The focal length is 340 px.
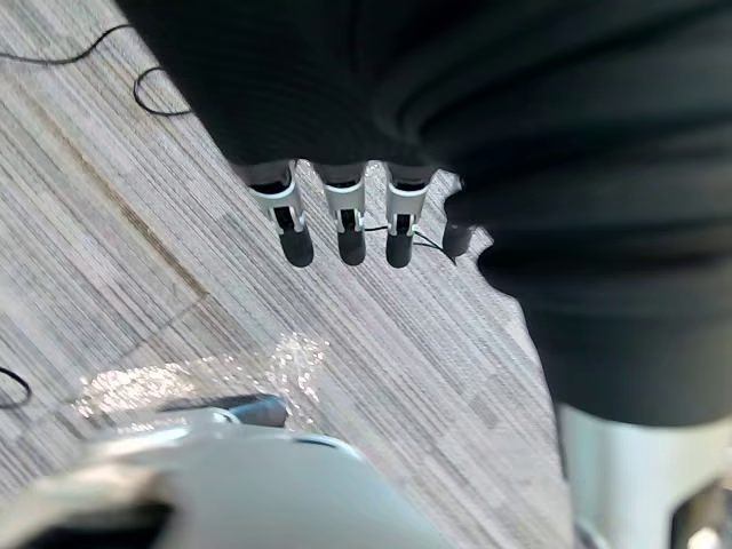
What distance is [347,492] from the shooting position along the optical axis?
18.7 centimetres

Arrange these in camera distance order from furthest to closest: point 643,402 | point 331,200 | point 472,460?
point 472,460
point 331,200
point 643,402

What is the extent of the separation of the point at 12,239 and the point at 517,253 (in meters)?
0.70

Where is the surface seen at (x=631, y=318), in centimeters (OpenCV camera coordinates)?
(4.5, 0.6, 6.1)

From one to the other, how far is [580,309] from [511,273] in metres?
0.01

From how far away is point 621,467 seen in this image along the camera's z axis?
0.242 ft

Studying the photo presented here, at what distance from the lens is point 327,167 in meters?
0.11

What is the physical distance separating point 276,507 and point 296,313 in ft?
1.41

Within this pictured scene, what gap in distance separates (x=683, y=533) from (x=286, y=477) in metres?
0.16

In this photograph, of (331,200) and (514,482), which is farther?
(514,482)

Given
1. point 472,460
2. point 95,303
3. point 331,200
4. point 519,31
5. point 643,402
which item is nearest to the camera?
point 519,31

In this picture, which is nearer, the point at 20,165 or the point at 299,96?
the point at 299,96

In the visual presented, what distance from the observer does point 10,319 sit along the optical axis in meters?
0.48

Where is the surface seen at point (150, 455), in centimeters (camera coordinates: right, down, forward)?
(-11.0, 8.3, 16.9)

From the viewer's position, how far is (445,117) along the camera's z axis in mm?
61

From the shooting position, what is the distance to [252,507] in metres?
0.15

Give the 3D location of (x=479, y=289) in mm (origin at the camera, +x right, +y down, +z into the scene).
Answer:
(195, 9, 648)

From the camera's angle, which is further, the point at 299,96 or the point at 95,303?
the point at 95,303

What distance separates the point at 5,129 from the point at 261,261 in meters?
0.43

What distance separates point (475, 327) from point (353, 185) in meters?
0.55

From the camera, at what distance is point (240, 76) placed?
68 millimetres

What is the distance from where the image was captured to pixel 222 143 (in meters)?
0.09

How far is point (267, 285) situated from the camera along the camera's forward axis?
56.3 centimetres
